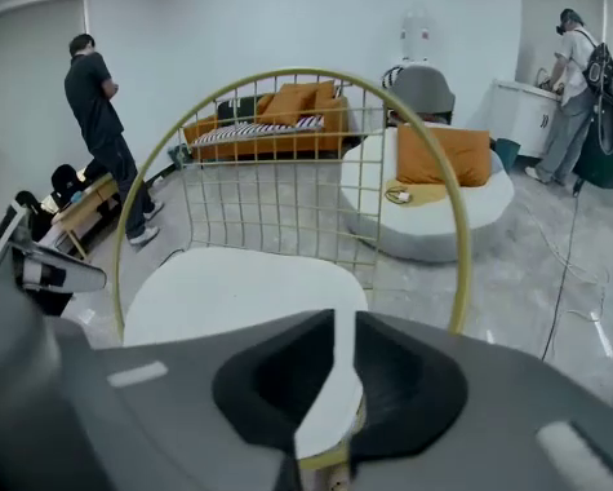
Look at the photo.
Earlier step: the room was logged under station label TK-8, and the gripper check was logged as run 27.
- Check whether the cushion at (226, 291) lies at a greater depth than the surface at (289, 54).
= No.
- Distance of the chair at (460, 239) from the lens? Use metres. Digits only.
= 0.16
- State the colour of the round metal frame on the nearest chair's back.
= The round metal frame is gold.
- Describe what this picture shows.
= A wide-angle view from a gripper shows a wire-backed chair with a pale seat up close, with sofas, cushions and two standing people in the room beyond.
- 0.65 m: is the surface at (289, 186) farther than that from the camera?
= Yes.
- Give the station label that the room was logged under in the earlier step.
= The room was logged under station label TK-8.
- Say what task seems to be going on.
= The gripper is facing a chair up close, perhaps to move it or handle something near it, but the exact task isn't clear.
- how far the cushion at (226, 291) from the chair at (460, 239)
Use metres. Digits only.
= 0.36
